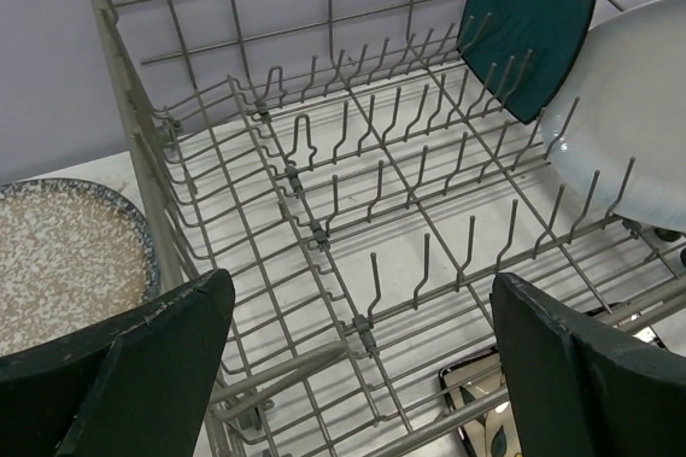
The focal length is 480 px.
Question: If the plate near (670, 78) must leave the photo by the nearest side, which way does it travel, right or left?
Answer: right

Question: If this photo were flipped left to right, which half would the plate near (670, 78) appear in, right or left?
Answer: left

